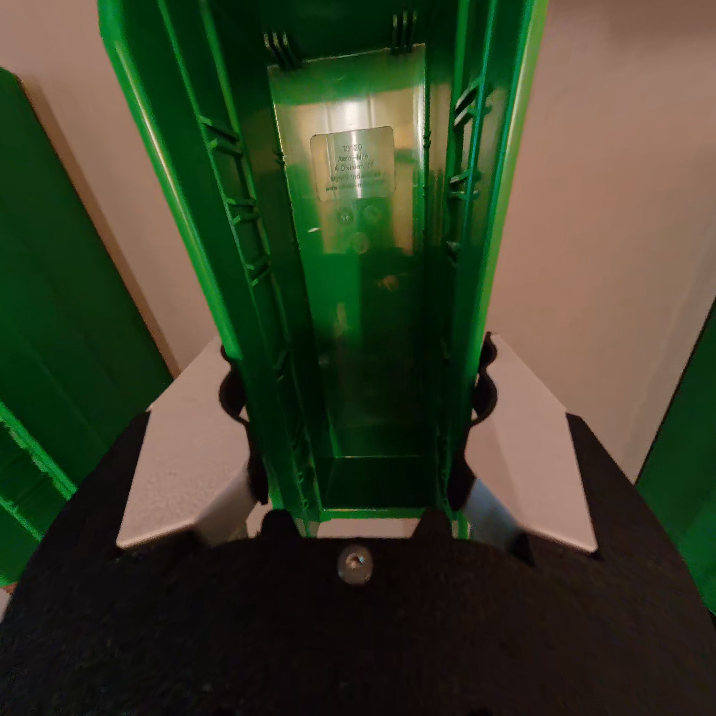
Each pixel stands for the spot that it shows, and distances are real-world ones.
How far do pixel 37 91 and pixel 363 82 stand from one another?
0.172 m

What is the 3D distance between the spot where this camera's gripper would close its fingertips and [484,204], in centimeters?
8.1

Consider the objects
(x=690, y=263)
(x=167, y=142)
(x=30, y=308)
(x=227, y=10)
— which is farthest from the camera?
(x=690, y=263)

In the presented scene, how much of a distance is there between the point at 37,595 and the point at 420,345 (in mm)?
170

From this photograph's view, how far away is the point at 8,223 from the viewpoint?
0.137 m

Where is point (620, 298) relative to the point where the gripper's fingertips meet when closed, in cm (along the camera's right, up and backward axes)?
(17.0, 2.4, -4.2)

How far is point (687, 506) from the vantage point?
217mm

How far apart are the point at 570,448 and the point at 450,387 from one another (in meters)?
0.055

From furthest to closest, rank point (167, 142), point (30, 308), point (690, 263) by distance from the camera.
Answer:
point (690, 263) → point (30, 308) → point (167, 142)

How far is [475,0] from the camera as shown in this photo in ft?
0.288

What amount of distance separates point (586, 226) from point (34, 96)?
31.0cm

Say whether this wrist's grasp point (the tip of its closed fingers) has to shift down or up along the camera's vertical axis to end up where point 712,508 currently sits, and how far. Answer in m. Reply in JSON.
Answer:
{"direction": "down", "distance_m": 0.114}

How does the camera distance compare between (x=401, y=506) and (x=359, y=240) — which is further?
(x=401, y=506)

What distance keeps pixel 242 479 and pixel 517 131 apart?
0.345 ft

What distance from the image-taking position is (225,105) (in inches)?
4.15

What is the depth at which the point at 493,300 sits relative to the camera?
0.652 ft

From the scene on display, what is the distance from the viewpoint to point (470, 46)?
93 mm

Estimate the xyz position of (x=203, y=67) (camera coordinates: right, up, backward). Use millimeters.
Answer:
(-49, 91, -94)

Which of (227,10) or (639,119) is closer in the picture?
(227,10)

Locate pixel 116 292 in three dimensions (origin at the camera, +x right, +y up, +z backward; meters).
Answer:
(-0.156, 0.043, -0.195)

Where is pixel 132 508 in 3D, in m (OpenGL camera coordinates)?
(-0.046, -0.031, -0.062)

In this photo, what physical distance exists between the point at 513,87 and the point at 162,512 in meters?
0.122

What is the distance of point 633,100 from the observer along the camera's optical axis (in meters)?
0.149

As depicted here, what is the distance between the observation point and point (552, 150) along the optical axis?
0.160 m

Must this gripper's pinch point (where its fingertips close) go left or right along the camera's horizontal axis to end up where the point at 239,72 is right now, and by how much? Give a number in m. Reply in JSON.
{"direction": "left", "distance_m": 0.044}

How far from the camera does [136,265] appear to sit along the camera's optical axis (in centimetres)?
19.7
